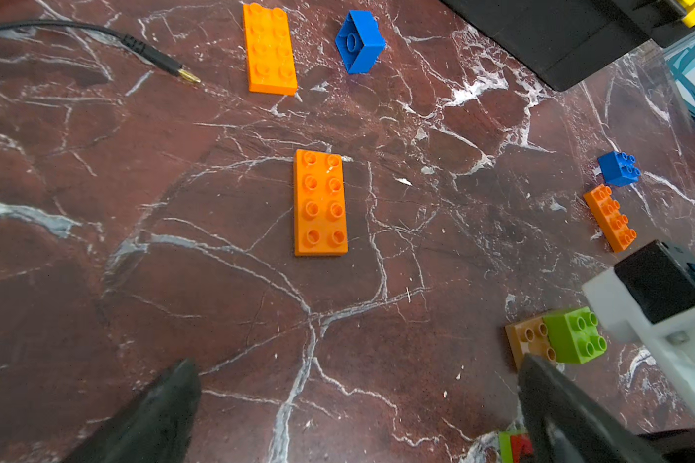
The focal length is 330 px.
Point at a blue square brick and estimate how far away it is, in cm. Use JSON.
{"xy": [360, 43], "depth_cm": 25.5}
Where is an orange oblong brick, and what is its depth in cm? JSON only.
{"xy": [321, 238], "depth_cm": 19.9}
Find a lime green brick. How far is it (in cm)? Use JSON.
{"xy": [577, 343], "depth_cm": 23.9}
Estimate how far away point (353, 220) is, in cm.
22.7
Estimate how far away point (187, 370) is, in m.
0.090
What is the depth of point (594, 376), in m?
0.275
